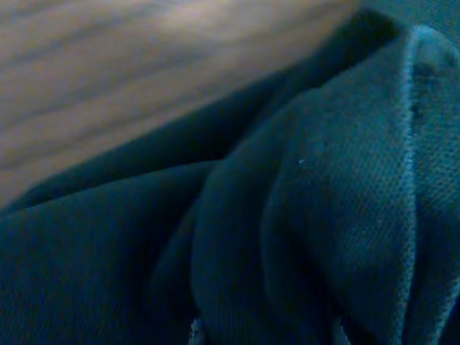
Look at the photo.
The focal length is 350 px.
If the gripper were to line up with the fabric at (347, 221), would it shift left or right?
Right
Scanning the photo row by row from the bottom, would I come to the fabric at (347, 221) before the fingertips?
No
